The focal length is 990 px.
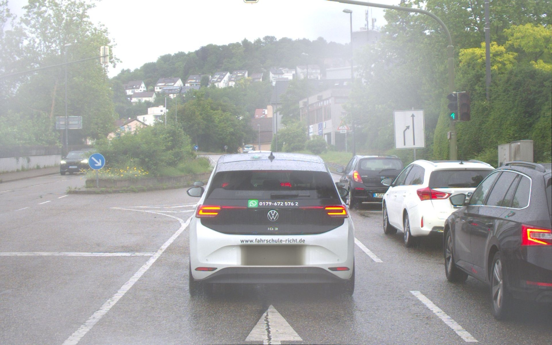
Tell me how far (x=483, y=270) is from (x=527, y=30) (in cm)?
4263

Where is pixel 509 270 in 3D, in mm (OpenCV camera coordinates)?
(2157, 925, 9047)

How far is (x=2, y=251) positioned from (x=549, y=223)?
973 centimetres

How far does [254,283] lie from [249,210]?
2.37 feet

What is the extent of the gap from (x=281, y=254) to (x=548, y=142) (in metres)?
19.4

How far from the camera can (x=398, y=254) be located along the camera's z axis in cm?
1543

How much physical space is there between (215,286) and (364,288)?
2069 mm

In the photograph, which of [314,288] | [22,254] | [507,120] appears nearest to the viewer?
[314,288]

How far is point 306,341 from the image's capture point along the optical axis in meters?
8.16

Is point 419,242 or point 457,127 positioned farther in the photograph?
point 457,127

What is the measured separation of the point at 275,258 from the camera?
970cm

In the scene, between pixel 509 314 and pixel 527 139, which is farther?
pixel 527 139

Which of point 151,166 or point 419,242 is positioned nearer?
point 419,242

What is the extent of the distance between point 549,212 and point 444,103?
35.0 m

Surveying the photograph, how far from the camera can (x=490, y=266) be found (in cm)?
987

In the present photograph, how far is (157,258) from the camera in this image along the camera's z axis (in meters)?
14.4

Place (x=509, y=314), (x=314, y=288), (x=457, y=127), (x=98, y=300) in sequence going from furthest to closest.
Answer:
(x=457, y=127) > (x=98, y=300) > (x=314, y=288) > (x=509, y=314)

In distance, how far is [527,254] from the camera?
8.21 meters

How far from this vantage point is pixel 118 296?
1066 centimetres

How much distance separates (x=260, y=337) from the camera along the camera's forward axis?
9.71 metres

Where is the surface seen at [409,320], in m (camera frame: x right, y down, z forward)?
(1.28, 1.42, 9.30)

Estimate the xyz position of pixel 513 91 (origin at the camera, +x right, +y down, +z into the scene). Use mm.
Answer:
(7480, -2400, 30747)

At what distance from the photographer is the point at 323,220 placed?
387 inches
